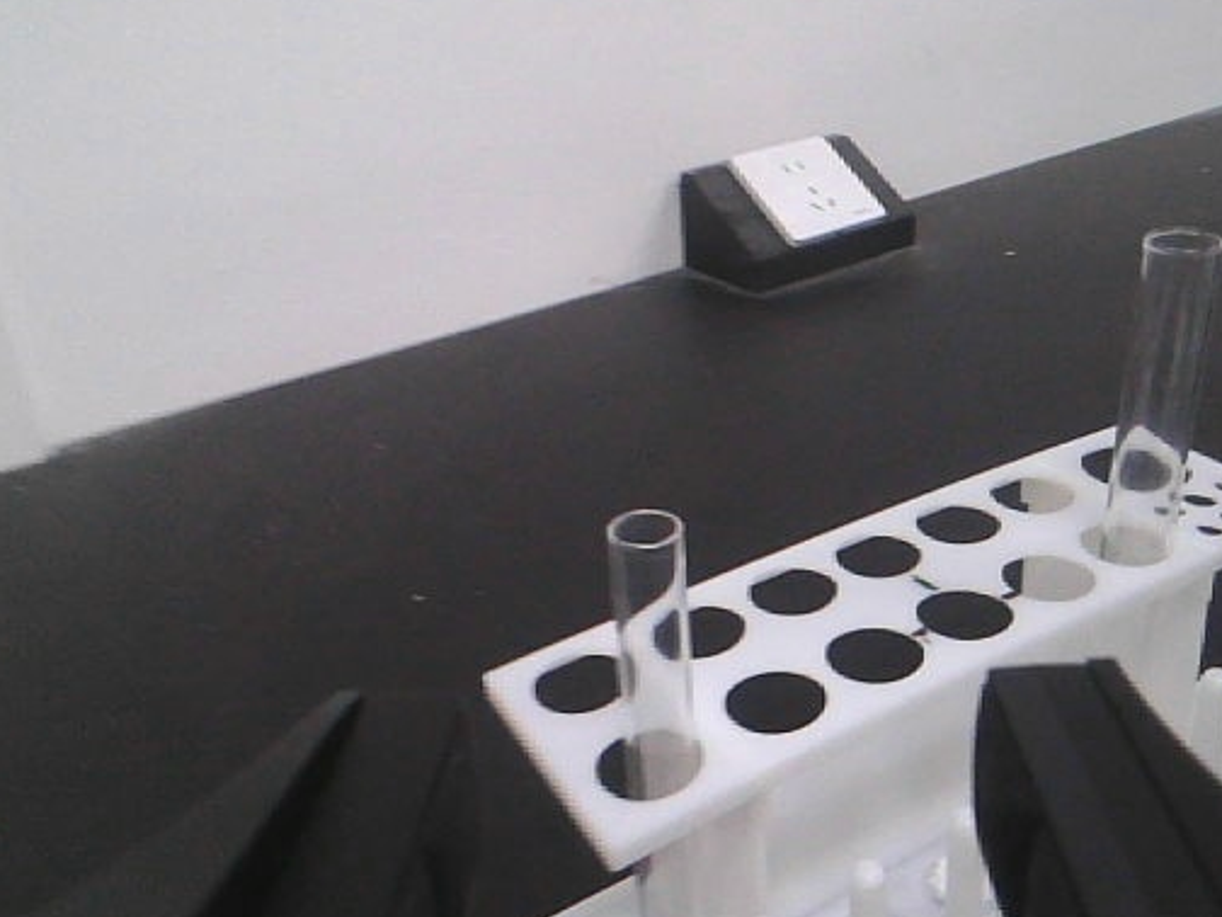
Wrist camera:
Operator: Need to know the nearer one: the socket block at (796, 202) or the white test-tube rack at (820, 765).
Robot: The white test-tube rack.
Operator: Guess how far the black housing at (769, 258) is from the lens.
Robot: 78.6 cm.
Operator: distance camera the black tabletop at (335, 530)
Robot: 54.9 cm.
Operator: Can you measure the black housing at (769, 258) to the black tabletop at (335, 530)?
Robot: 35.6 cm.
